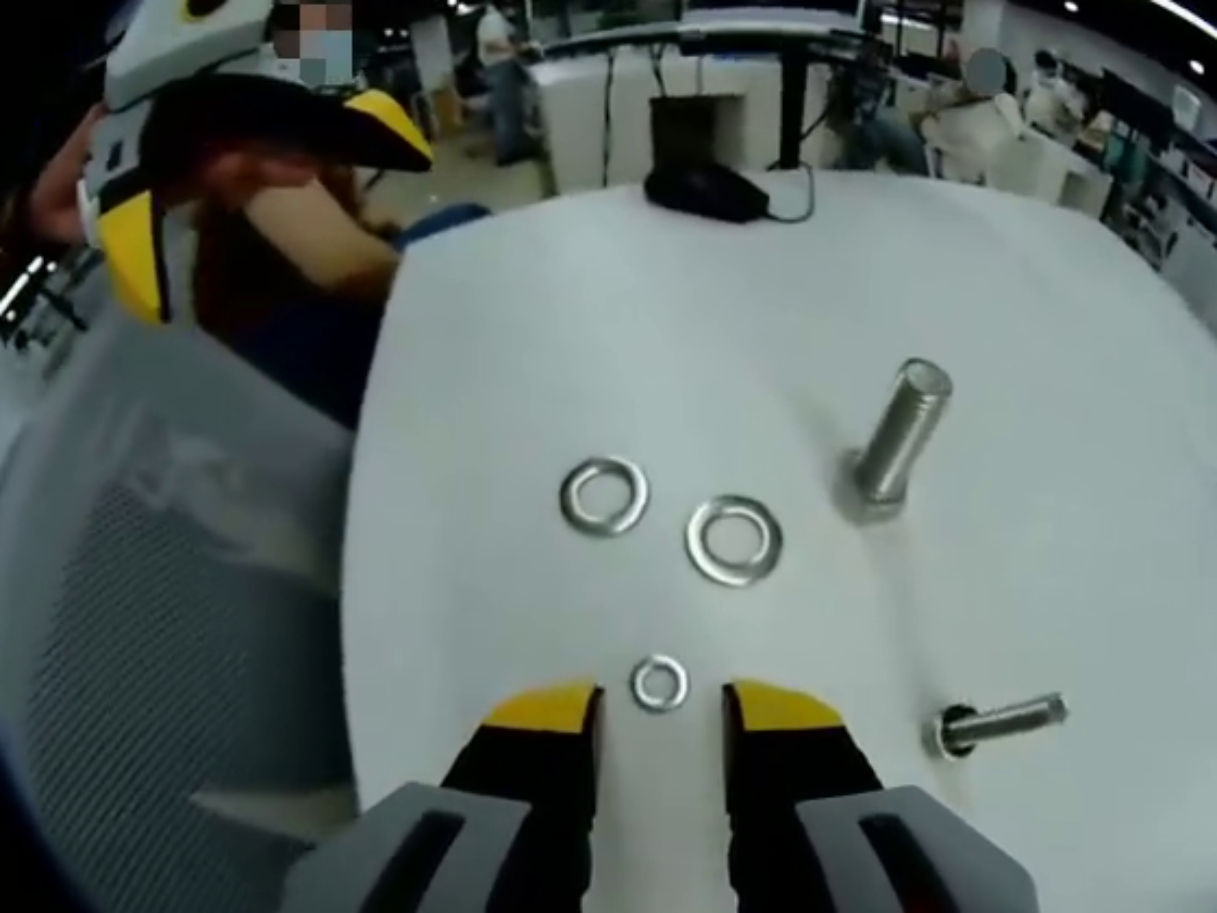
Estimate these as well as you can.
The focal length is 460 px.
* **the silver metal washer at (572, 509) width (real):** 1.4 inches.
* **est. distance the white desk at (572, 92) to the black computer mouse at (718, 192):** 69.4 inches.
